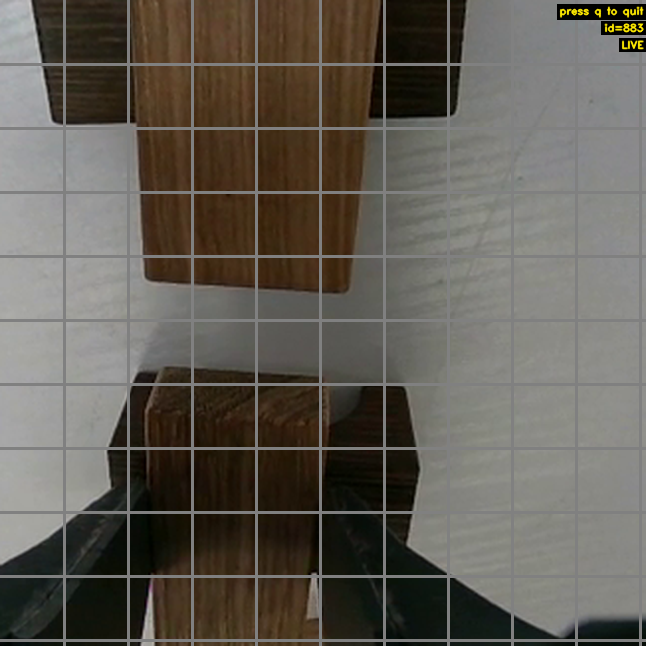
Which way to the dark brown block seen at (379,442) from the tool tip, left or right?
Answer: right
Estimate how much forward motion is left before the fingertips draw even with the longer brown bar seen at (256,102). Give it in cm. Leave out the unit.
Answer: 1.1
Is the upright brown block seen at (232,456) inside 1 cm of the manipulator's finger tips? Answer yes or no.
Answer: no
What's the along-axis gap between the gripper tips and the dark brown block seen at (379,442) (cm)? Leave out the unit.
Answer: 1.0
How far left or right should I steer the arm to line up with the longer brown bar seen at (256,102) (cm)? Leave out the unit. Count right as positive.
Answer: 0.4
